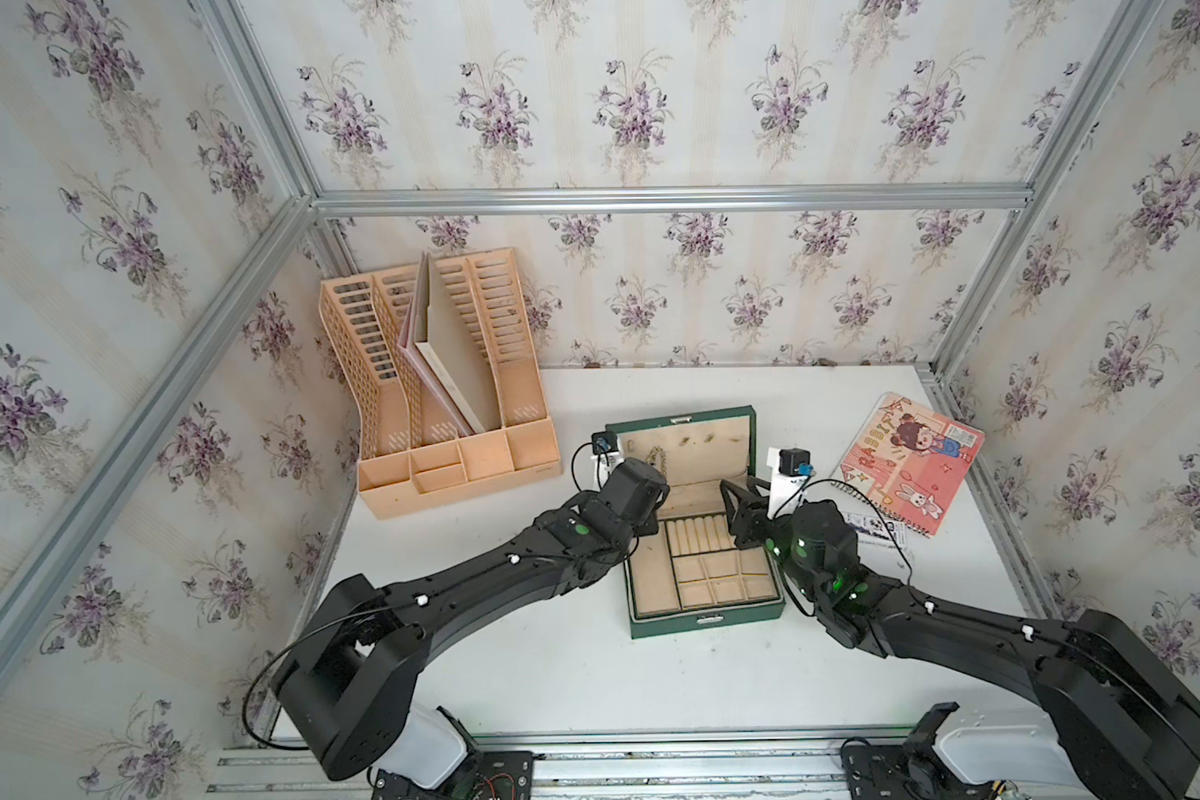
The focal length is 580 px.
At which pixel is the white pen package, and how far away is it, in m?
(872, 531), 0.970 m
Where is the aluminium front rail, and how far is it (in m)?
(736, 783), 0.760 m
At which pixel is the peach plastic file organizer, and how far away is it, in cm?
(432, 366), 87.6 cm
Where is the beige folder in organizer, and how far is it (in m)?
(450, 344), 1.029 m
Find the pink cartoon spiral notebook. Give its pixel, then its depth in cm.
(908, 462), 107.3 cm
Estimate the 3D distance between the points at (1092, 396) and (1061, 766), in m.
0.62
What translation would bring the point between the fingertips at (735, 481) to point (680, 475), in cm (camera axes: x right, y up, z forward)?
-7.4, 0.1, 8.3
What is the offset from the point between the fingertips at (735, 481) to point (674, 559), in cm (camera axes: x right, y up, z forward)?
-8.4, -12.6, 5.6
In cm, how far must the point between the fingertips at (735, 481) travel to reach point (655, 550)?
18.2
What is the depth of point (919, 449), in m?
1.10
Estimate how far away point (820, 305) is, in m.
1.17
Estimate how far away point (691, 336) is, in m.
1.21
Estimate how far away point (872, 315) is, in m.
1.20
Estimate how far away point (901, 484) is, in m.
1.04
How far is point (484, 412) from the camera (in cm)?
104.7
